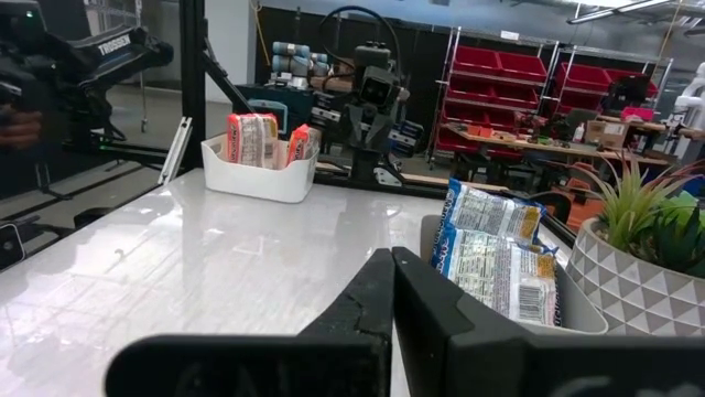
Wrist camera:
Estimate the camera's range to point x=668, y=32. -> Point x=668, y=32 sits about 412.3 centimetres away.
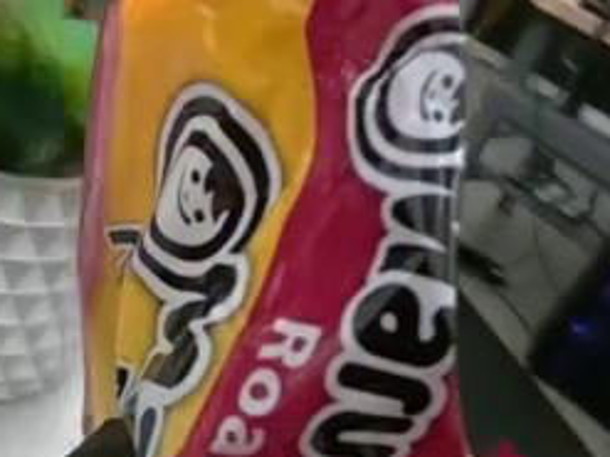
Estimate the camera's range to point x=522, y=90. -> Point x=522, y=90 sits about 271.4 centimetres away.
